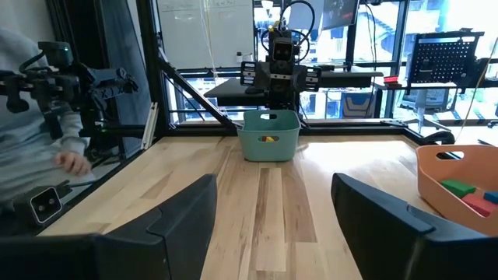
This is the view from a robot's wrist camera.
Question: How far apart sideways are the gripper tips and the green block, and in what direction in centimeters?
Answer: 31.8 cm to the right

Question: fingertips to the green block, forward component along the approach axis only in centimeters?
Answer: About 25.5 cm

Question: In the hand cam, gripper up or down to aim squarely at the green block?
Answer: Down

